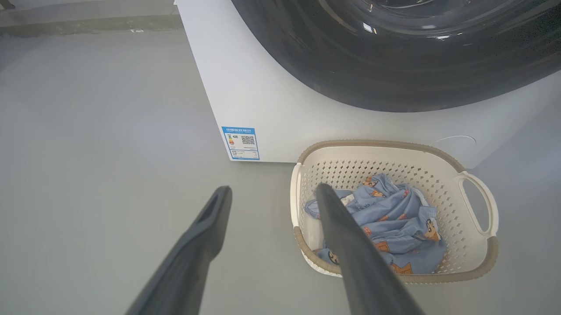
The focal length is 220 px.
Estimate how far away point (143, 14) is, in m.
0.885
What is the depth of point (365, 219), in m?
0.379
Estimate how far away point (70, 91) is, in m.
0.718
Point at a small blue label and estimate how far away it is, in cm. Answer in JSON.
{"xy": [240, 143], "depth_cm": 47.2}
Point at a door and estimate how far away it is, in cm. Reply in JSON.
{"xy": [394, 74], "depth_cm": 28.0}
